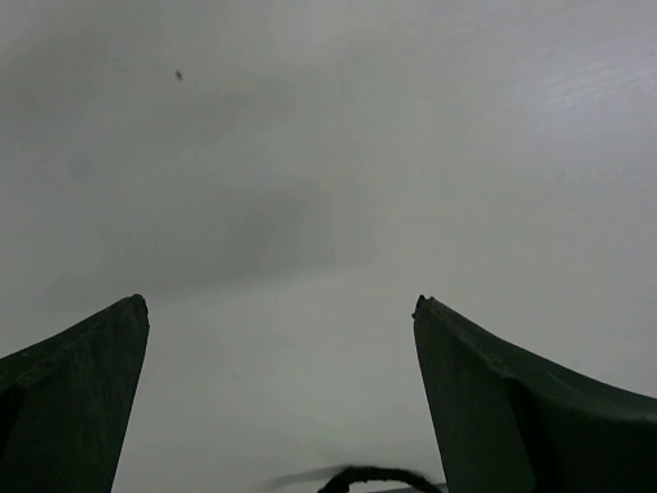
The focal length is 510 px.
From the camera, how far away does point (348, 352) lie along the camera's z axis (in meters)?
0.289

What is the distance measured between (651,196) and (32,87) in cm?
26.9

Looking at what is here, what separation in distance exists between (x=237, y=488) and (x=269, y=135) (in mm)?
280

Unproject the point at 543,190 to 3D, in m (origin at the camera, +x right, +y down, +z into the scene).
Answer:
(0.095, -0.025, 0.228)

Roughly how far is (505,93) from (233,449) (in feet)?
0.917

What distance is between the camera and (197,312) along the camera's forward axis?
27.3cm

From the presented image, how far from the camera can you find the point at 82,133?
8.44 inches

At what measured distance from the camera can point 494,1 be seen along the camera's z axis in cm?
18.4

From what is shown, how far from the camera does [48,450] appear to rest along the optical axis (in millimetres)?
88

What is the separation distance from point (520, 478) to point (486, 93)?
0.523 feet

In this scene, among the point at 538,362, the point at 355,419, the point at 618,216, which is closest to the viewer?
the point at 538,362

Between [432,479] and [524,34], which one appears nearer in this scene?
[524,34]

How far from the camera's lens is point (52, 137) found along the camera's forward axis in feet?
0.708

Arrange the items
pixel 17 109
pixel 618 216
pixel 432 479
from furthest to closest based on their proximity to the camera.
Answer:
pixel 432 479 → pixel 618 216 → pixel 17 109

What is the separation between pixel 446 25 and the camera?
0.618ft

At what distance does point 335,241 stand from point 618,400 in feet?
0.578

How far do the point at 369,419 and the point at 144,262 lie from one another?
0.560ft

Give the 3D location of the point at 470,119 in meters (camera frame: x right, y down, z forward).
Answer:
(0.058, -0.052, 0.209)

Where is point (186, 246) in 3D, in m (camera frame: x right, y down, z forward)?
(-0.070, 0.000, 0.248)

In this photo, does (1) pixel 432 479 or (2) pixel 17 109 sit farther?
(1) pixel 432 479

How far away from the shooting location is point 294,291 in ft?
0.865

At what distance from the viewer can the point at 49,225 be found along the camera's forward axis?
0.242m

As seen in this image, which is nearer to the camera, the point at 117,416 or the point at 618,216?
the point at 117,416
